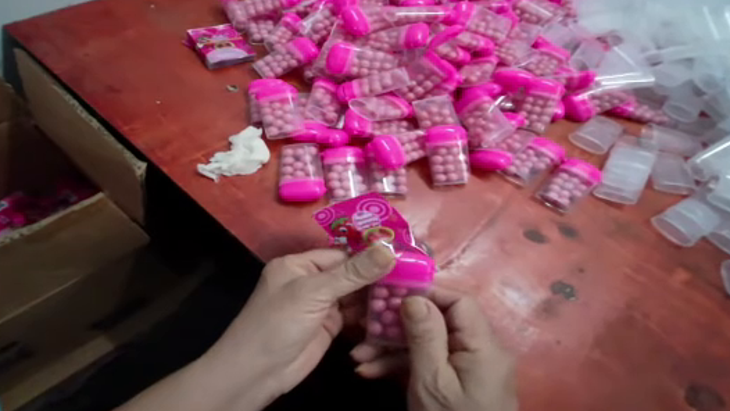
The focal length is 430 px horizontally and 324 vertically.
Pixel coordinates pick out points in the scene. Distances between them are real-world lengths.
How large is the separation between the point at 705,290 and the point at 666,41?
1.166 feet

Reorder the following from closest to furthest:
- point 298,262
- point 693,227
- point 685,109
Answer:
1. point 298,262
2. point 693,227
3. point 685,109

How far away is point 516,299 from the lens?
0.364 m

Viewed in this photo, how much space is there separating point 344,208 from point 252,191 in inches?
4.76

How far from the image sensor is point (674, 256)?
1.350ft

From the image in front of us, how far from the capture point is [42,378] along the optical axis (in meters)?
0.637

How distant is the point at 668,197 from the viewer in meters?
0.437

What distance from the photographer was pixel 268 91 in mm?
390

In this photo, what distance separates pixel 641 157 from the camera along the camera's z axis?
446 millimetres

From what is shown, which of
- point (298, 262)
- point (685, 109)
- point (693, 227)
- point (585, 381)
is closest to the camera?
point (298, 262)

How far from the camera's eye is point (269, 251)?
0.349 m

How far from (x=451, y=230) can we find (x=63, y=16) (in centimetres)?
52.6

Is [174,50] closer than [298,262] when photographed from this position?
No

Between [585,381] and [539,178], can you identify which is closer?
[585,381]

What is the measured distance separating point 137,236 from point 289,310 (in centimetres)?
25.5

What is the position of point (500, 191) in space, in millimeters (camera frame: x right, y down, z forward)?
(125, -19, 413)

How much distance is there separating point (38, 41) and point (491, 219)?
1.720 feet

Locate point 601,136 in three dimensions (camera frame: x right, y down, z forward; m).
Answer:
(0.246, -0.098, 0.458)

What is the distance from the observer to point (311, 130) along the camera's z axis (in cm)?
38.7

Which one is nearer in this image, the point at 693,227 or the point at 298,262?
the point at 298,262

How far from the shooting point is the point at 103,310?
589mm

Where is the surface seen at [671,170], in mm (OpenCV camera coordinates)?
(304, -50, 448)

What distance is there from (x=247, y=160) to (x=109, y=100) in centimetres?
16.7
